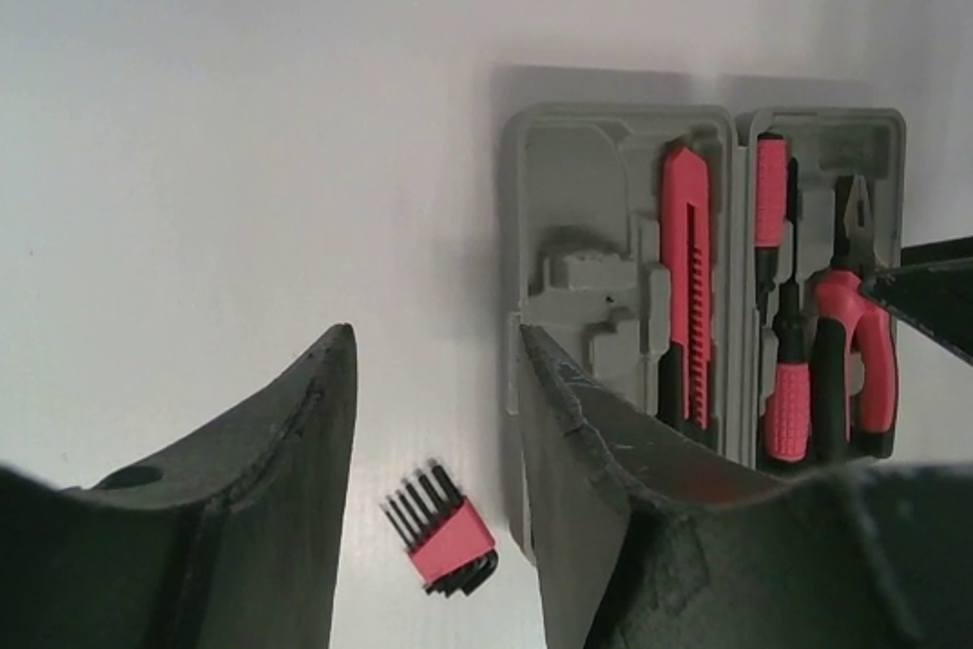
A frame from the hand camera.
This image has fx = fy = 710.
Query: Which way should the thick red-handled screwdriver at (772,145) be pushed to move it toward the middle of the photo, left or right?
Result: Left.
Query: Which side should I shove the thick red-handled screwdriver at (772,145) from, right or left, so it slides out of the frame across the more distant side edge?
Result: Right.
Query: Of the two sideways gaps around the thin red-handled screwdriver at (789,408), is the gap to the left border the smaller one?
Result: No.
